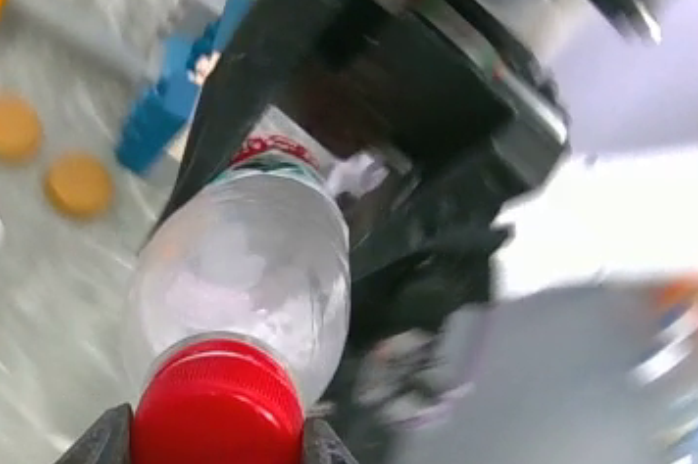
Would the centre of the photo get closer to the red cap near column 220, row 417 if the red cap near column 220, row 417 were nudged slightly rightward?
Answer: yes
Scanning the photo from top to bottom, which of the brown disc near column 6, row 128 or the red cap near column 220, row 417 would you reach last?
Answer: the red cap
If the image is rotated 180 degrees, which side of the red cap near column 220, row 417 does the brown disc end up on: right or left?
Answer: right
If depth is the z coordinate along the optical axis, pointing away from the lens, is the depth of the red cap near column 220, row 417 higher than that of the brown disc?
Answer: no
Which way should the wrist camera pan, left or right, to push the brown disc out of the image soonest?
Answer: right
